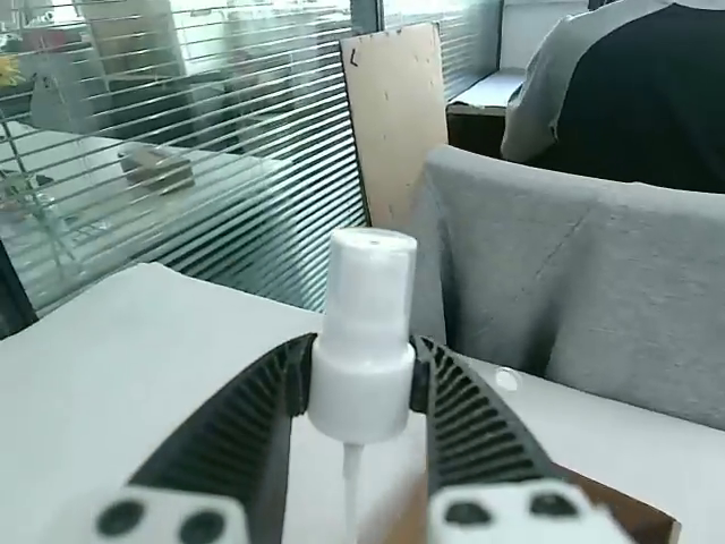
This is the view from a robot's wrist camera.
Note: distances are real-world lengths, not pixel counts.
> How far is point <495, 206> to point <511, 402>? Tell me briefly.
roughly 19.5 centimetres
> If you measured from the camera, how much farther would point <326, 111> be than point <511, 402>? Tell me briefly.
Just about 86.4 centimetres.
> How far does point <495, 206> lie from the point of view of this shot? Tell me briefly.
Roughly 48.9 centimetres from the viewpoint.
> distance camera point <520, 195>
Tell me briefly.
Around 47.4 centimetres.
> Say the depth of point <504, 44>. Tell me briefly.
220.3 centimetres or so.
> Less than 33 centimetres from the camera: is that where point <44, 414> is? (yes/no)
no
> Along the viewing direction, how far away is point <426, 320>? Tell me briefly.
Approximately 58.0 centimetres.
